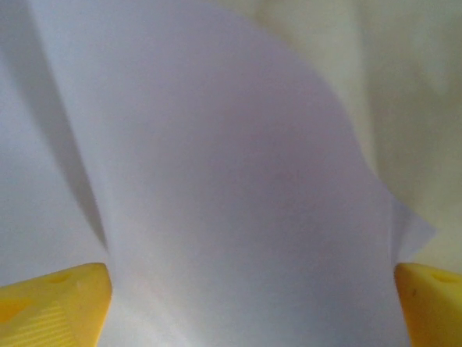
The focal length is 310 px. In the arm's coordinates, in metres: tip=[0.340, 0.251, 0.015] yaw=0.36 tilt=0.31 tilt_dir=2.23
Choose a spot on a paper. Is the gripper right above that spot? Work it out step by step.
Paper: pixel (234, 175)
Going straight down, the gripper lands at: (253, 269)
Gap right in the image ≈ -0.005 m
Gap up in the image ≈ 0.031 m
Image right, in the arm's axes = (cos(yaw), sin(yaw)) = (cos(0.36), sin(0.36)) = (0.936, 0.352)
Image up, in the arm's axes = (-sin(yaw), cos(yaw)) = (-0.352, 0.936)
Move = gap right * image right + gap up * image up = -0.005 * (0.936, 0.352) + 0.031 * (-0.352, 0.936) = (-0.016, 0.027) m
Target = tip + move = (0.340, 0.251) + (-0.016, 0.027) = (0.324, 0.278) m
Distance to move = sqrt((-0.016)^2 + 0.027^2) = 0.031 m
Lined up (within 0.02 m)? 0.031 >= 0.02, so no
